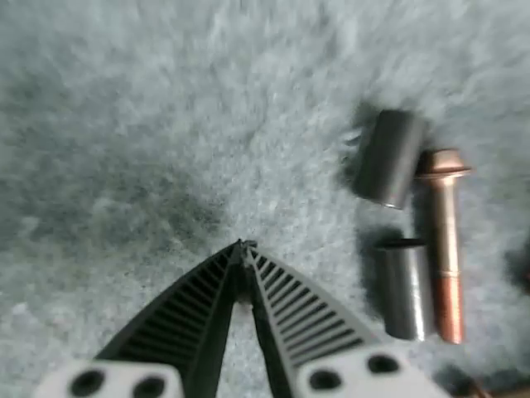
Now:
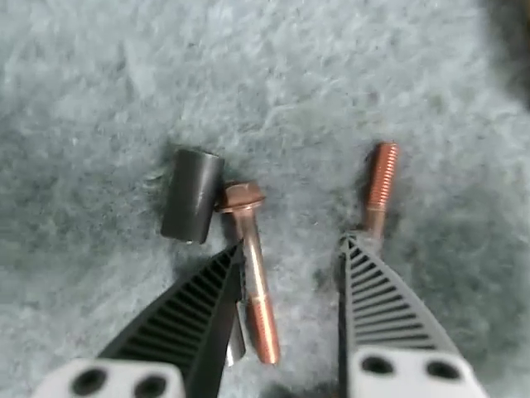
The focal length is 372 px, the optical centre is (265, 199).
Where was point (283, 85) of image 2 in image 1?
[486, 50]
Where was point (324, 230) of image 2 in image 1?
[519, 208]
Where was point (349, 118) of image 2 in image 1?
out of view
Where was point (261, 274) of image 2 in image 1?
[456, 248]
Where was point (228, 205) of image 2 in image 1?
[431, 171]
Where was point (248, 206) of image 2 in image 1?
[454, 175]
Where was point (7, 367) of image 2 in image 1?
hidden
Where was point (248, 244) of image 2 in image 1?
[445, 215]
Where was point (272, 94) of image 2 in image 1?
[474, 59]
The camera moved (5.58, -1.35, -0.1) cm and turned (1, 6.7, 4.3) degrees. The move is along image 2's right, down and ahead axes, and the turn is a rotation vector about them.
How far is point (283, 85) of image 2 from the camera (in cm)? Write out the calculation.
Same point in image 1: (486, 50)
Lens distortion: small
Corrected for the turn = (486, 50) rotated by (-1, -6.7, -4.3) degrees = (419, 52)
Shift in x = 419 − 283 = 136 px
Pixels from centre = 419 − 265 = 154 px
Depth = (focal length × move right − pixels from centre × move ahead) / shift = (372 × 5.58 − 154 × (-0.1)) / 136 = (2075.76 − (-15.4)) / 136 = 2091.16 / 136 = 15.4 cm
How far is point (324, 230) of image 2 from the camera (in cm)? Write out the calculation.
Same point in image 1: (519, 208)
Lens distortion: small
Corrected for the turn = (519, 208) rotated by (-1, -6.7, -4.3) degrees = (460, 197)
Shift in x = 460 − 324 = 136 px
Pixels from centre = 460 − 265 = 195 px
Depth = (focal length × move right − pixels from centre × move ahead) / shift = (372 × 5.58 − 195 × (-0.1)) / 136 = (2075.76 − (-19.5)) / 136 = 2095.26 / 136 = 15.4 cm
